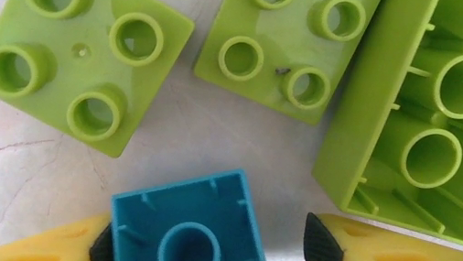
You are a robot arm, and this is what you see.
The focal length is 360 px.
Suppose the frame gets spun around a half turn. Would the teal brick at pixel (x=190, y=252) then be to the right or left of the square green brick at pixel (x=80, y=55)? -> Left
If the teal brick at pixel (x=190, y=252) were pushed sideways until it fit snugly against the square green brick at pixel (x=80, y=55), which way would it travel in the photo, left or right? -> Left
